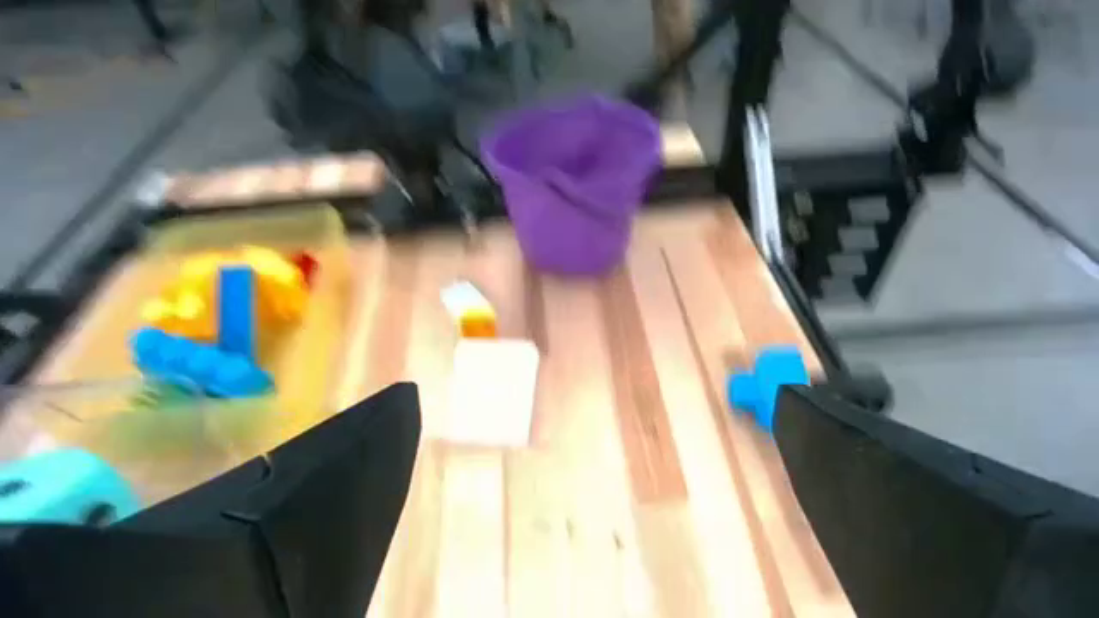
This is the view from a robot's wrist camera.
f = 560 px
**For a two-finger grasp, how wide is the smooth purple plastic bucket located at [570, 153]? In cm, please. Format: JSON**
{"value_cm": 13.5}

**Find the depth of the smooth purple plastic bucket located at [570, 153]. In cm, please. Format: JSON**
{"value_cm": 58.7}

